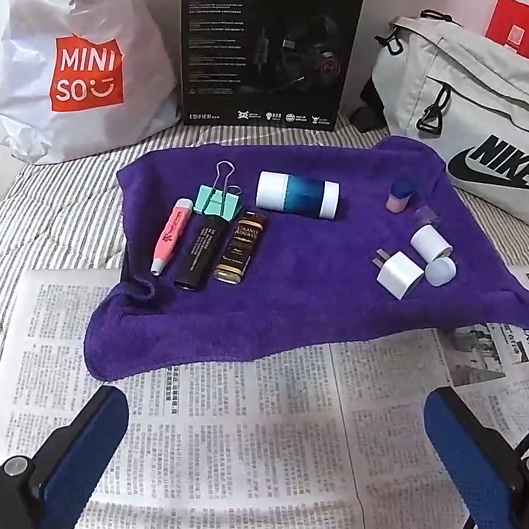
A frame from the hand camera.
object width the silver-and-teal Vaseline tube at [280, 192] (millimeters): 34
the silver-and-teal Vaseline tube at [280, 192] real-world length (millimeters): 75
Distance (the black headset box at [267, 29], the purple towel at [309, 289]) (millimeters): 308
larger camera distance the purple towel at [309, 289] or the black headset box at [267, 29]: black headset box
